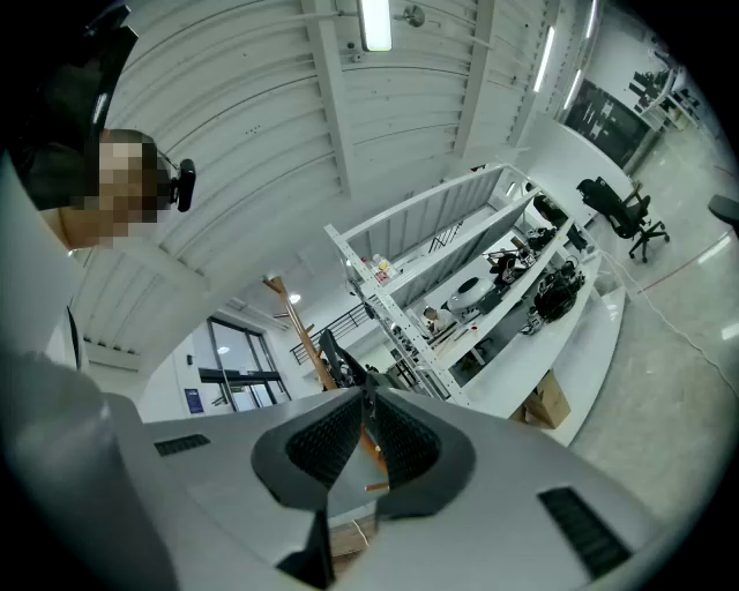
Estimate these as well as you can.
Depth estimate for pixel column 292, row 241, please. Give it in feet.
6.1

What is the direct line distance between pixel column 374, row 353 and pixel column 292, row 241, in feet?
19.1

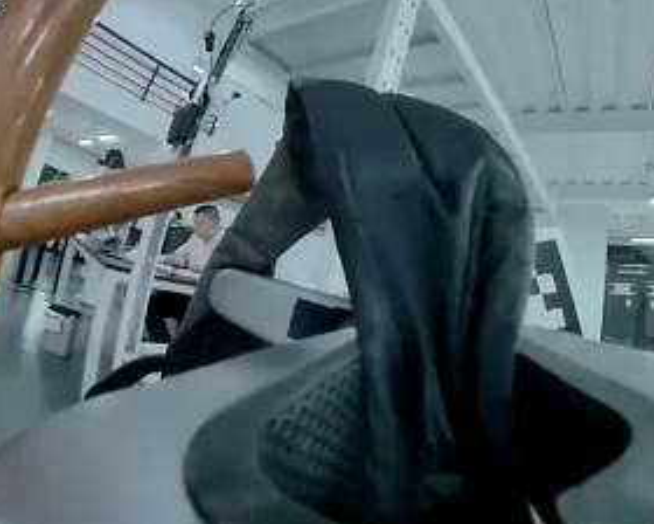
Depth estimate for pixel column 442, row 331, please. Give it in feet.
0.3

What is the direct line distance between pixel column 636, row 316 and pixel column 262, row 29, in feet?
18.7

